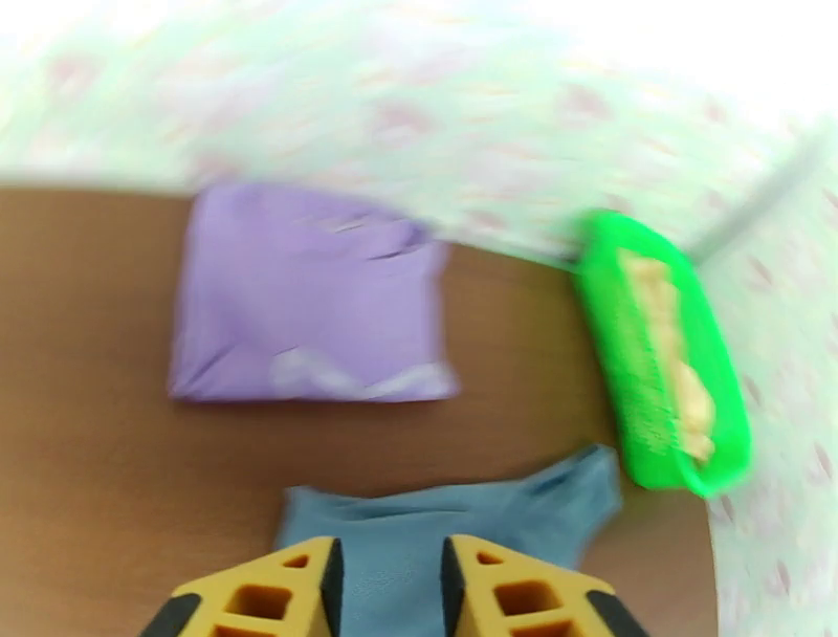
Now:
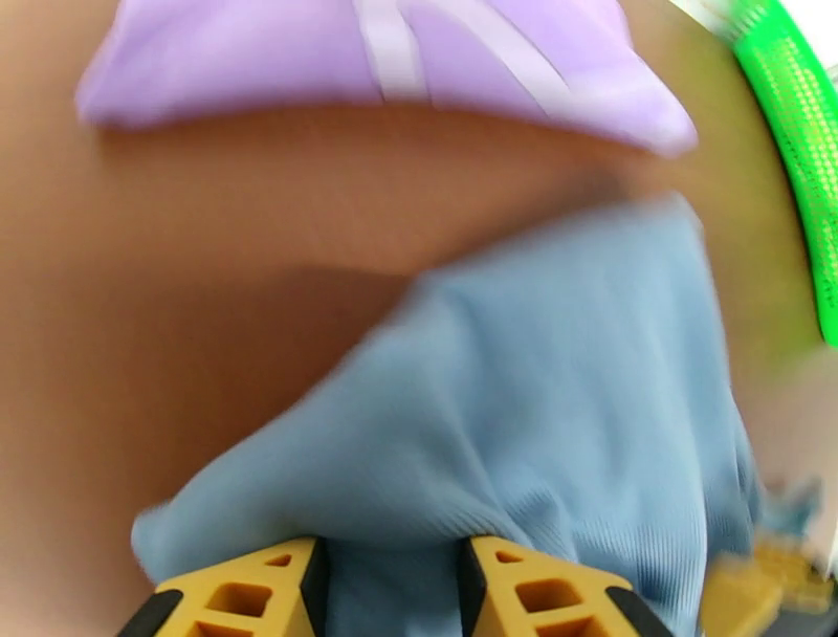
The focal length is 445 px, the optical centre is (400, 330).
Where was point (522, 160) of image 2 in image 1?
[348, 418]
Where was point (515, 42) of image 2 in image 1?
[337, 377]
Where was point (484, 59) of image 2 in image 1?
[324, 386]
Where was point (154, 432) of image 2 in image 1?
[204, 509]
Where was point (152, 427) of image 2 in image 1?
[203, 508]
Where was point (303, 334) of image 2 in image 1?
[257, 483]
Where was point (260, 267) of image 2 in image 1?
[243, 459]
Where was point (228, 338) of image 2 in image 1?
[232, 482]
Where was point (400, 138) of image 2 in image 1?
[295, 412]
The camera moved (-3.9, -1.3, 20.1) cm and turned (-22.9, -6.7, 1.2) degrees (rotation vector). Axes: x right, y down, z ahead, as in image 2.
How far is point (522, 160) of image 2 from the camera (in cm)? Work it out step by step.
Same point in image 1: (348, 418)
Lens distortion: too large to triangulate
Depth: about 12.9 cm
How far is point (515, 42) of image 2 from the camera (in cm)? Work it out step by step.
Same point in image 1: (337, 377)
Lens distortion: too large to triangulate
Depth: about 9.3 cm
